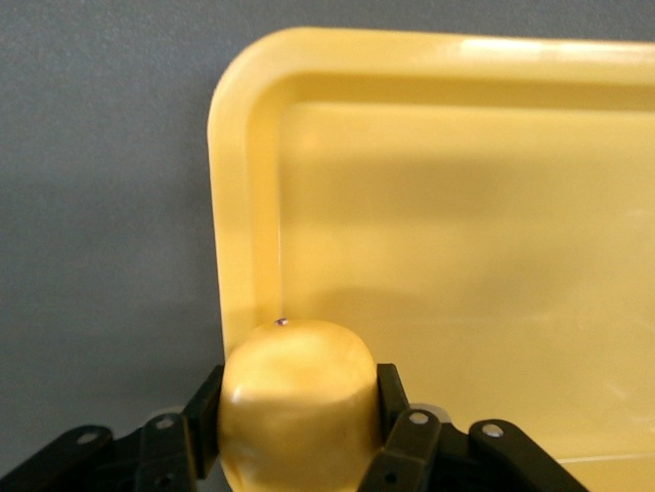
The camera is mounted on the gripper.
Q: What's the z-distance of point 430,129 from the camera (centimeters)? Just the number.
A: 17.5
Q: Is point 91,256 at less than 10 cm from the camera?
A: No.
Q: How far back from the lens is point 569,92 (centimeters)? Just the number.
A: 16.8
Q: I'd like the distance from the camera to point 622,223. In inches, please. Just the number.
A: 7.9
